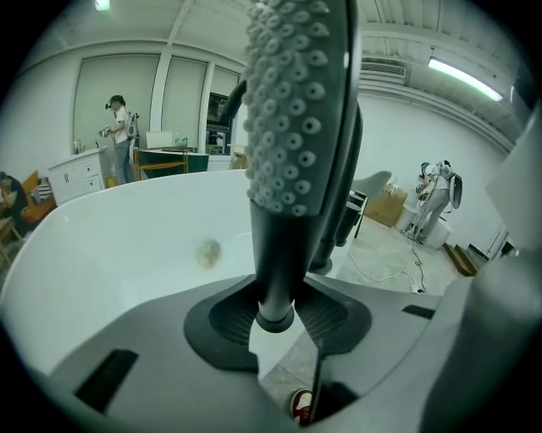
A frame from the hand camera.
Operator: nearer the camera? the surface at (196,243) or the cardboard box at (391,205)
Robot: Should be the surface at (196,243).
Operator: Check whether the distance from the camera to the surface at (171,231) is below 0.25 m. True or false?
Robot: False
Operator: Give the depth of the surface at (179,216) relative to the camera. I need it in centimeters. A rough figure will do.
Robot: The camera is 56 cm from the surface at (179,216).
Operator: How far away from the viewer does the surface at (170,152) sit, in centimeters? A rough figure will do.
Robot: About 142 cm from the camera.
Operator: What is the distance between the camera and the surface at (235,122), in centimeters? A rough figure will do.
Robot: Somewhere near 257 cm.
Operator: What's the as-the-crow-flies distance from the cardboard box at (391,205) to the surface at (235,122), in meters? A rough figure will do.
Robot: Looks like 3.59 m.
